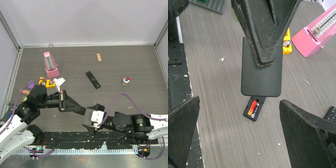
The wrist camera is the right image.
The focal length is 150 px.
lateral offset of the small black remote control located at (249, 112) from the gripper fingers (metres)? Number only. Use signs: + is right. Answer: +0.022
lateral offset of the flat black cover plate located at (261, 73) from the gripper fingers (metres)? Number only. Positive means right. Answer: +0.021
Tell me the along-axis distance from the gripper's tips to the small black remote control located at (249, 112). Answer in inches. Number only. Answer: 4.3
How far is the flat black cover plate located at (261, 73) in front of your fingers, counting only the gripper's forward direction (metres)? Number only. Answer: 0.014
